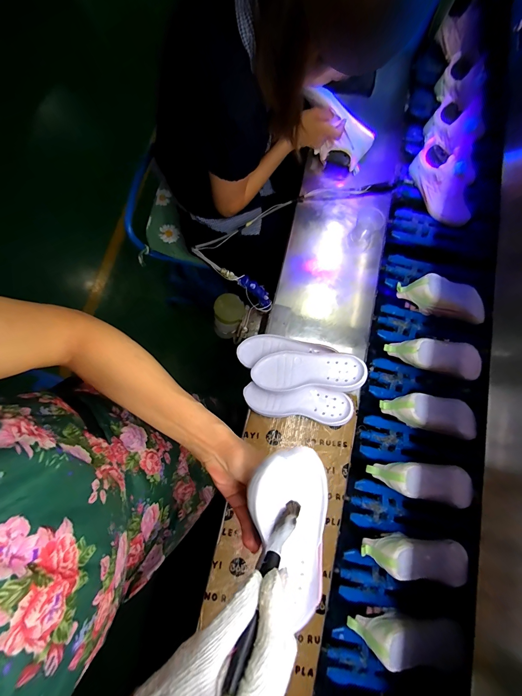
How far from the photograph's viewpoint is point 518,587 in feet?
1.415

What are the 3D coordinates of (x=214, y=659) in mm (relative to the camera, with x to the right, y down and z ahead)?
(-35, 237, 225)

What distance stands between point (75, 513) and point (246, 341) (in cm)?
47.5

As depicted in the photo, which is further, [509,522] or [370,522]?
[370,522]

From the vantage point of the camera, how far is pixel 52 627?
0.570 feet

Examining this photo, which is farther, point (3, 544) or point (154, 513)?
point (154, 513)

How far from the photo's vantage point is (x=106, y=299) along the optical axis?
4.530 ft

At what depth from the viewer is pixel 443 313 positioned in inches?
27.94

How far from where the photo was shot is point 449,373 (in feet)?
2.233

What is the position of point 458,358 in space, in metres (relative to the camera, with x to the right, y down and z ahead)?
(0.440, 0.022, 0.658)

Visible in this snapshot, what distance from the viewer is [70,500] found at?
8.03 inches

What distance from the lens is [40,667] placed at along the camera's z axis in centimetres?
16.5

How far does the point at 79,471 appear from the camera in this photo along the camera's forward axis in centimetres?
21.5

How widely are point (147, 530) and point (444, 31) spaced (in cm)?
127.0

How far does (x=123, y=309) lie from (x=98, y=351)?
1.190 metres

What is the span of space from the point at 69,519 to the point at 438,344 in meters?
0.691

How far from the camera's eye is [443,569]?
0.567 meters

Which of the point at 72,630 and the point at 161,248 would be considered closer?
the point at 72,630

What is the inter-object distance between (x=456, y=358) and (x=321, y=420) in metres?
0.335

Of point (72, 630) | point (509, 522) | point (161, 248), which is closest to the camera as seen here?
point (72, 630)

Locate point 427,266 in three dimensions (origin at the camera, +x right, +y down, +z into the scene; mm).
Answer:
(423, -207, 752)

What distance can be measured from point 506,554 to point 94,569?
0.611 metres

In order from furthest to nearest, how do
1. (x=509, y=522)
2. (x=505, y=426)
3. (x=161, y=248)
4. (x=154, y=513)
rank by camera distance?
(x=161, y=248)
(x=505, y=426)
(x=509, y=522)
(x=154, y=513)
